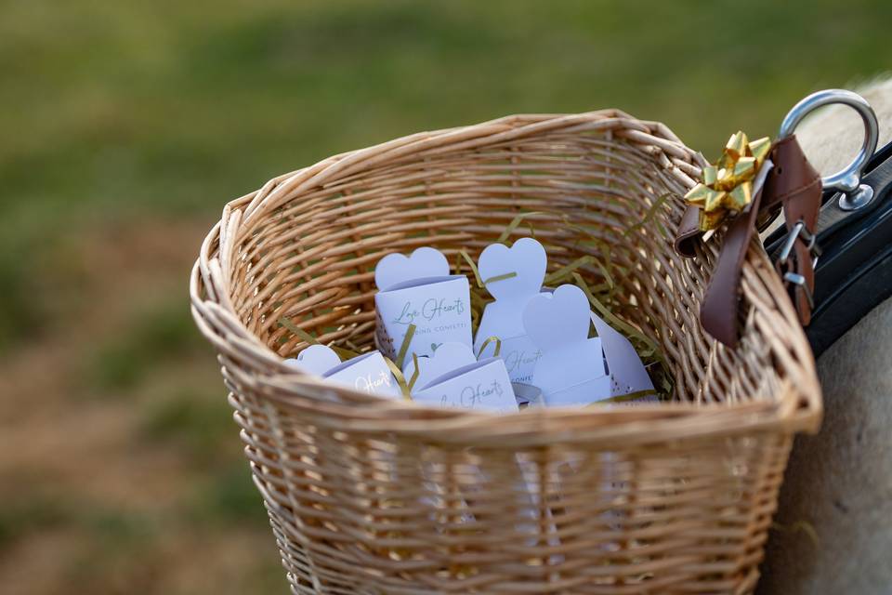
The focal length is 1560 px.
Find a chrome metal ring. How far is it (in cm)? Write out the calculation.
Location: (870, 133)
Edges: (815, 93), (860, 179)
Size in the image = sqrt((860 - 815)^2 + (179 - 93)^2) = 97 px
Actual size ≈ 5.6 cm
Depth = focal length * actual size / size in the image = 1560 * 5.6 / 97 = 90.1 cm
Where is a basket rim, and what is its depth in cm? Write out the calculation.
Location: (454, 420)
Edges: (190, 281), (812, 360)
Size in the image = sqrt((812 - 190)^2 + (360 - 281)^2) = 627 px
Actual size ≈ 32.0 cm
Depth = focal length * actual size / size in the image = 1560 * 32.0 / 627 = 79.6 cm
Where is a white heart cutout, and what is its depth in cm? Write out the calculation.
Location: (410, 267)
Edges: (374, 275), (446, 259)
Size in the image = sqrt((446 - 374)^2 + (275 - 259)^2) = 74 px
Actual size ≈ 5.0 cm
Depth = focal length * actual size / size in the image = 1560 * 5.0 / 74 = 105.4 cm
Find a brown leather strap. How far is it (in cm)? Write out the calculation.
Location: (741, 231)
Edges: (709, 333), (804, 154)
Size in the image = sqrt((804 - 709)^2 + (333 - 154)^2) = 203 px
Actual size ≈ 11.4 cm
Depth = focal length * actual size / size in the image = 1560 * 11.4 / 203 = 87.6 cm
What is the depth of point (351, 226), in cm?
108.8
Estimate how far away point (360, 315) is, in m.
1.099
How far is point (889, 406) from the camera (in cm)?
84.8
